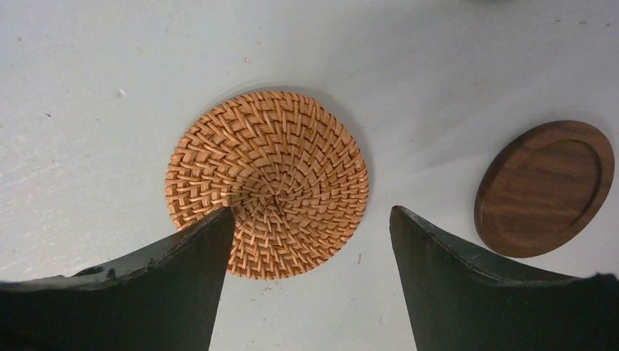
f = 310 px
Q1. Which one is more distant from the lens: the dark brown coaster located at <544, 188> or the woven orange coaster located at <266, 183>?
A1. The dark brown coaster

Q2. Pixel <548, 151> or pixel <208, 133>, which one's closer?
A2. Pixel <208, 133>

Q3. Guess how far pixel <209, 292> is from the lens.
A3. About 115 mm

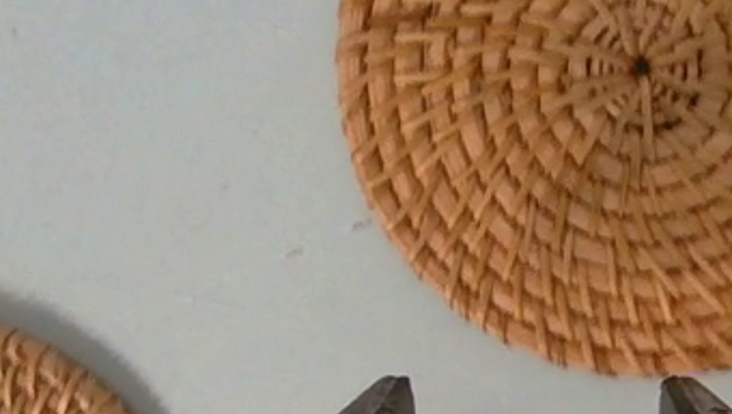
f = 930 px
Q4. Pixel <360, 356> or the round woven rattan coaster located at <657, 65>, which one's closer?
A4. The round woven rattan coaster located at <657, 65>

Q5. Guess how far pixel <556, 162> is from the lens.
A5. About 162 mm

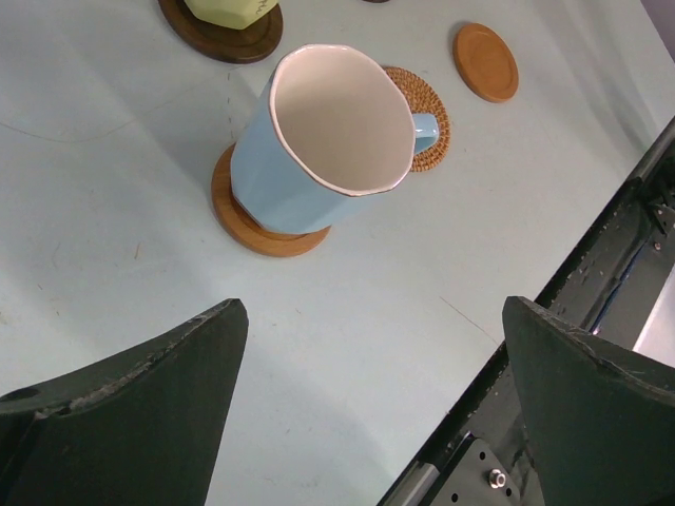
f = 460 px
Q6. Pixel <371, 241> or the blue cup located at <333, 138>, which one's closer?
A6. The blue cup located at <333, 138>

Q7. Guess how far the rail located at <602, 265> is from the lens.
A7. About 487 mm

